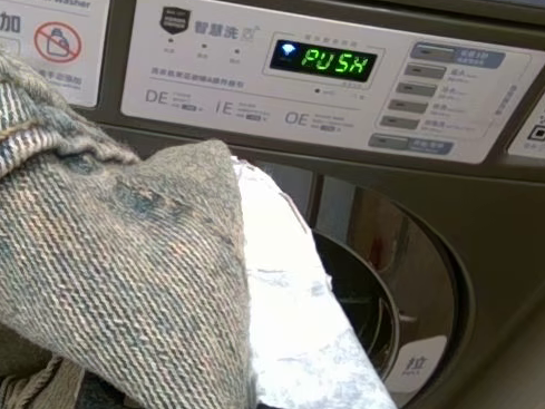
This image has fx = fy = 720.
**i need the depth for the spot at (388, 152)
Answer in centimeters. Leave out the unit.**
58.5

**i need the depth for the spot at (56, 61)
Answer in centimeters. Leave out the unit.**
50.4

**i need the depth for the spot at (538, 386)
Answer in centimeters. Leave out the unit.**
89.8

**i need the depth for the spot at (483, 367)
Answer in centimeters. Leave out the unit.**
92.5

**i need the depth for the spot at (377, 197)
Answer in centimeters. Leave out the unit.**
63.0

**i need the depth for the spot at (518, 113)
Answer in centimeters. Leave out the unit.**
57.3

